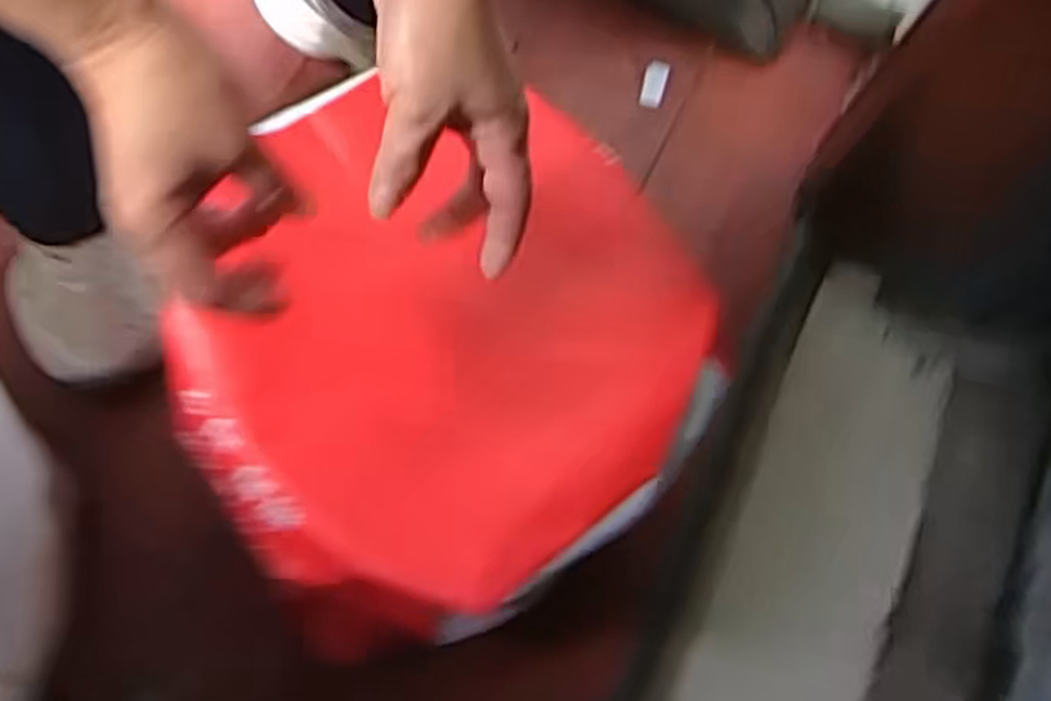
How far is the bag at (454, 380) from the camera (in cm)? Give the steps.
Opposite edges: (257, 127), (588, 555)
Actual span ≈ 30.1 cm
Span in pixels = √((588 − 257)² + (555 − 127)²) = 541 px
Focal length ≈ 960 px
Distance = focal length × actual span / span in pixels = 960 × 30.1 / 541 = 53.4 cm
